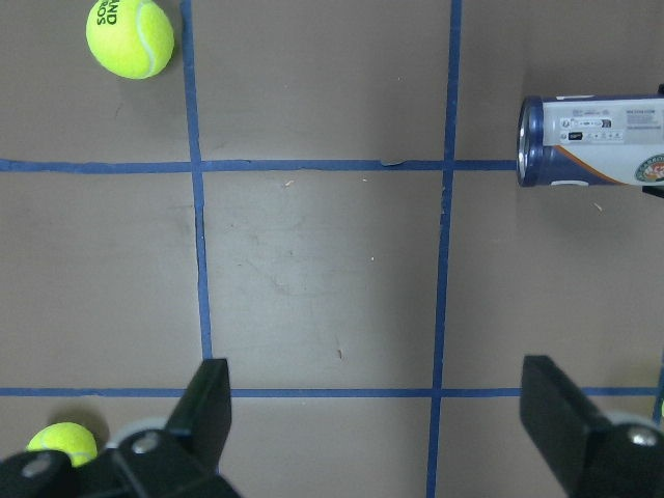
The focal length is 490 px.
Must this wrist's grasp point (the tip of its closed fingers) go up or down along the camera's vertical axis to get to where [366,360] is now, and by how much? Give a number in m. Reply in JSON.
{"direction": "down", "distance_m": 0.079}

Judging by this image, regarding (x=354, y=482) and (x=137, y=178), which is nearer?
(x=137, y=178)

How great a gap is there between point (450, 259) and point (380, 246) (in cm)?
7.2

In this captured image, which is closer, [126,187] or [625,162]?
[625,162]

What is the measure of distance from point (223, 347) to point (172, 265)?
0.099 m

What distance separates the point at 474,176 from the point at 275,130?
0.194 meters

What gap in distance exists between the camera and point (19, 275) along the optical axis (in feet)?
1.580

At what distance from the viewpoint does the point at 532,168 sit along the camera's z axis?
1.297ft

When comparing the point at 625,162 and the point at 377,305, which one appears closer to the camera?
the point at 625,162

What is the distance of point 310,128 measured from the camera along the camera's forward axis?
0.452 metres

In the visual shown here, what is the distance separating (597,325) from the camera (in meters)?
0.497

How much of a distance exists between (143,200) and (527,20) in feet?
1.285

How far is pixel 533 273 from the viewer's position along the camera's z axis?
0.484 metres

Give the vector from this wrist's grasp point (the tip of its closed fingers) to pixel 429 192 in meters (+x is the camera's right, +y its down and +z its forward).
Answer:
(0.073, -0.091, 0.307)

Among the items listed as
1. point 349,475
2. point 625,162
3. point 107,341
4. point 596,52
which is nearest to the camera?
point 625,162

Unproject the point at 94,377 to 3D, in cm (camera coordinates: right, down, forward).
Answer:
(-25.7, 13.6, 50.7)

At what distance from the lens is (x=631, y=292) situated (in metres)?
0.489

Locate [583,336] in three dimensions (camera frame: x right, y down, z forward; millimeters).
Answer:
(251, 92, 499)

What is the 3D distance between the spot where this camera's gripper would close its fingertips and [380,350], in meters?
0.351

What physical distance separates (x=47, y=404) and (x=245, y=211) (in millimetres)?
301

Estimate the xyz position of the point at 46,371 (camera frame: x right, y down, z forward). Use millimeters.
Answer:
(-308, 130, 505)

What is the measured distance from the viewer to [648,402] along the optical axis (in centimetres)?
51.6

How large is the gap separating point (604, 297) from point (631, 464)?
1.489 ft

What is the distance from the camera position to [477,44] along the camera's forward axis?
437 mm

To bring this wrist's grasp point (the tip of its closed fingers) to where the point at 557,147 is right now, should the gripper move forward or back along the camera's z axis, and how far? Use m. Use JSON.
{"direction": "forward", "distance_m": 0.225}

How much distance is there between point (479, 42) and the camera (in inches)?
17.18

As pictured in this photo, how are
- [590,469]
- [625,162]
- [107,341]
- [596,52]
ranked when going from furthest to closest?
1. [107,341]
2. [596,52]
3. [625,162]
4. [590,469]
